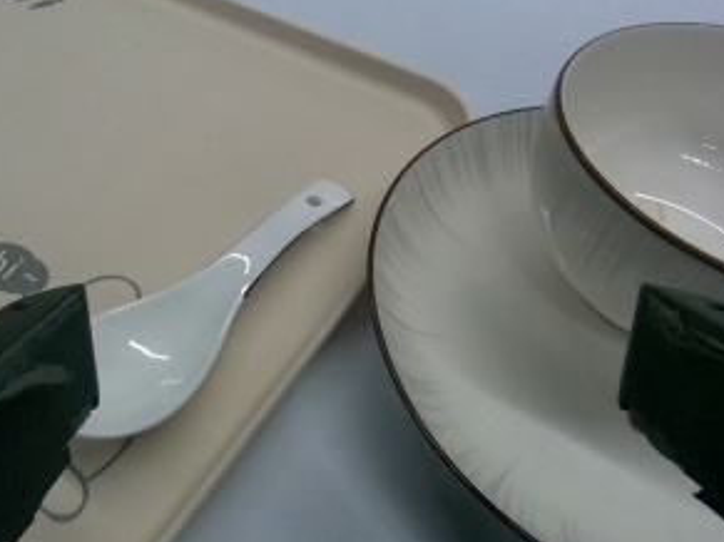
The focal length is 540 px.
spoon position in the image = [195, 321]
